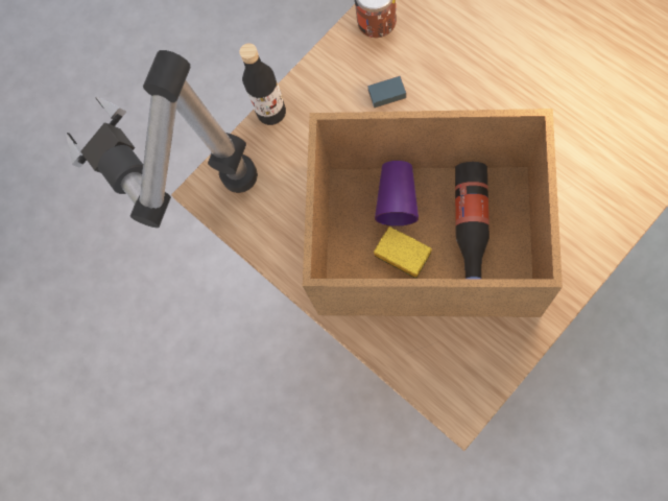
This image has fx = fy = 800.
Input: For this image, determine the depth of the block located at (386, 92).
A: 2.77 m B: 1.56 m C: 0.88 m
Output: B
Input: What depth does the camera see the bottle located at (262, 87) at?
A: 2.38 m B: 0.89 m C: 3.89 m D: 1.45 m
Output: D
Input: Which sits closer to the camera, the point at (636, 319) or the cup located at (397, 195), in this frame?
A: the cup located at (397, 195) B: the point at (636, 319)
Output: A
